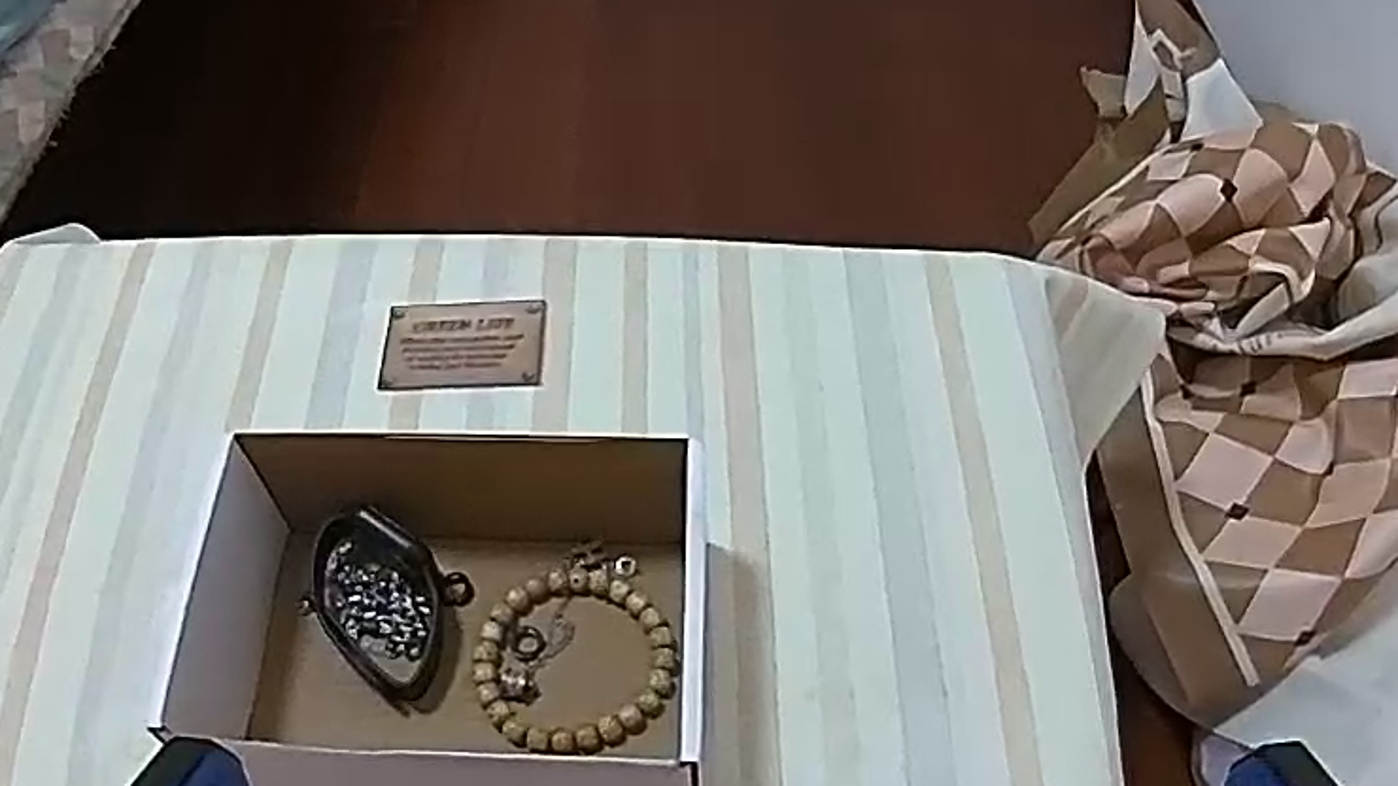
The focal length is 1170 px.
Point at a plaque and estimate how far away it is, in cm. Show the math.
Pixel: (461, 342)
Endpoints: (385, 347), (544, 343)
Size in the image = sqrt((544 - 385)^2 + (347 - 343)^2) = 159 px
Real size ≈ 7.4 cm
Distance = focal length * real size / size in the image = 1170 * 7.4 / 159 = 54.5 cm
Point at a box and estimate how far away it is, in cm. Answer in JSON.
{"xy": [201, 586], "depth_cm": 37.5}
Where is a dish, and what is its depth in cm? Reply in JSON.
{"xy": [380, 605], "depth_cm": 42.5}
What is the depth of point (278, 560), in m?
0.442
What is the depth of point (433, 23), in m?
1.400
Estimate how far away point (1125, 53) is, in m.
1.387
